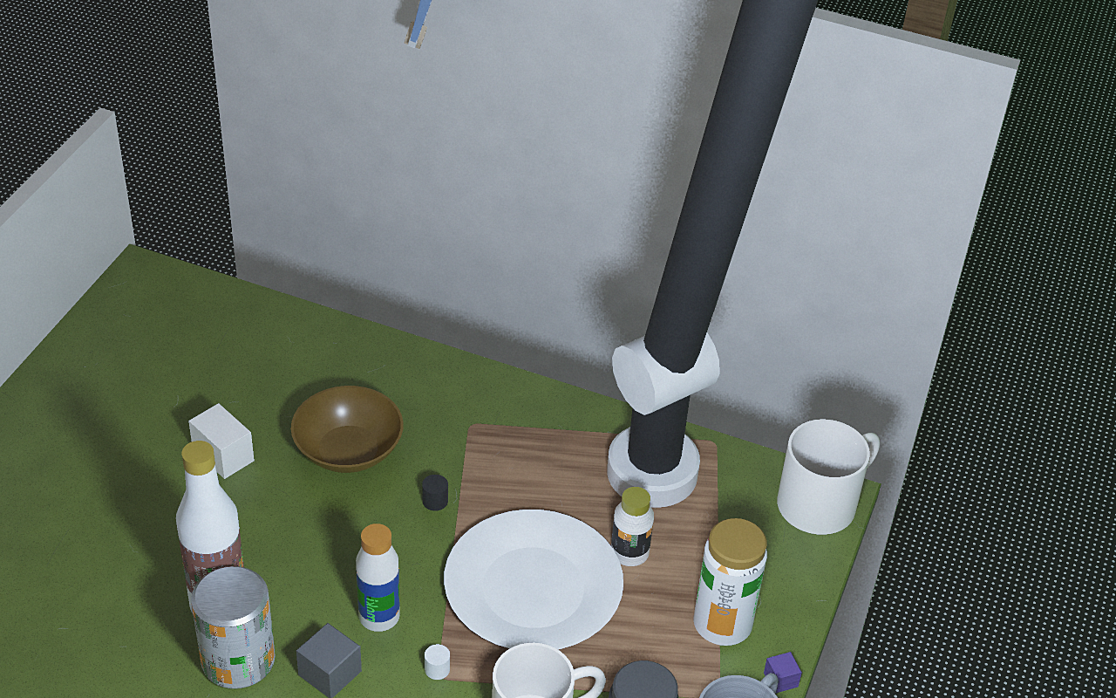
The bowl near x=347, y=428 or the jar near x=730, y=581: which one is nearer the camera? the jar
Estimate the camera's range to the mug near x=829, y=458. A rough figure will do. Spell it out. one hundred ninety-nine centimetres
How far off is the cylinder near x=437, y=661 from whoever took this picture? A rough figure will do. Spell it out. one hundred seventy-seven centimetres
